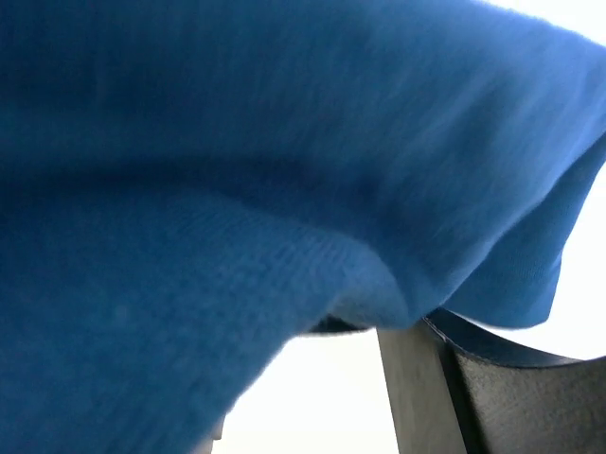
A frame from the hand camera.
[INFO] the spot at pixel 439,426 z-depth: 0.07 m
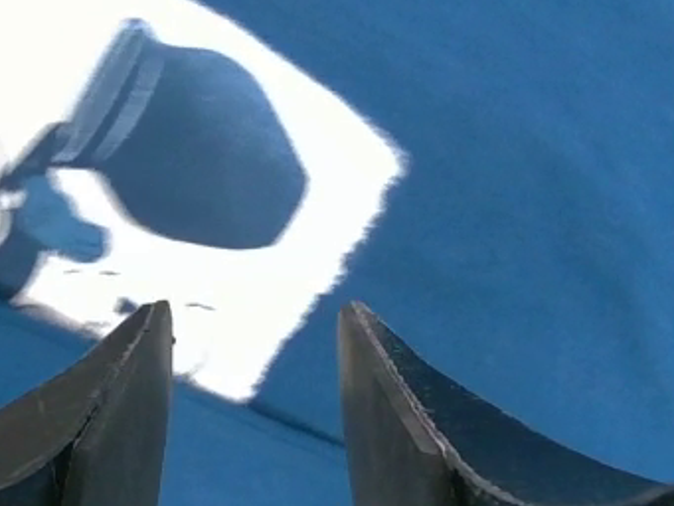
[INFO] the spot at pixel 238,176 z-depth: 0.23 m
